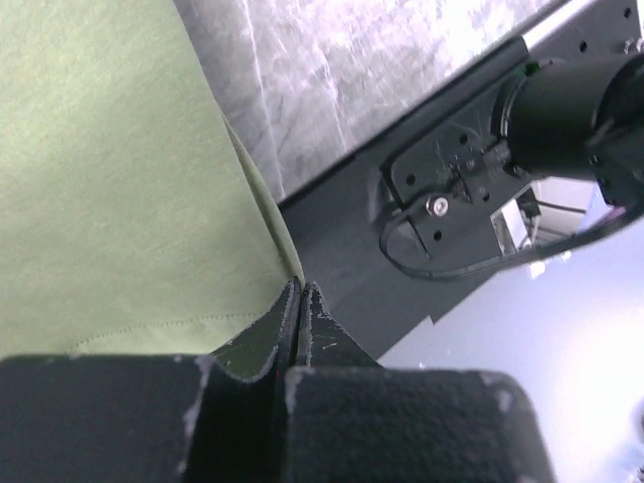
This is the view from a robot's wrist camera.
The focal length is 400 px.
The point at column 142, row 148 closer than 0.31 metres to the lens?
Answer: yes
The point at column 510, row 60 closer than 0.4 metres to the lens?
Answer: yes
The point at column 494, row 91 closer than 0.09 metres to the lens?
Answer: no
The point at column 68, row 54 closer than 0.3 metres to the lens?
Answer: yes
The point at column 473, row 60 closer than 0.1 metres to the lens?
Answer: no
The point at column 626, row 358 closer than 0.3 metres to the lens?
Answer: no
